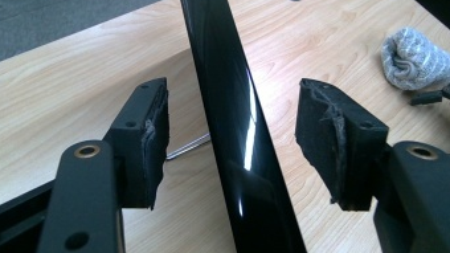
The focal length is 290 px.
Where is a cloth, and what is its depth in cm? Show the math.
Position in the image: (420, 66)
Edges: (402, 87), (434, 43)
Apparent size = sqrt((434 - 402)**2 + (87 - 43)**2) = 54 px
Actual size ~ 8.7 cm
Depth = focal length * actual size / apparent size = 290 * 8.7 / 54 = 46.7 cm
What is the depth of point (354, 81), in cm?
46.1
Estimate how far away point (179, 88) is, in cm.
39.2
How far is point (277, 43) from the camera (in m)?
0.466
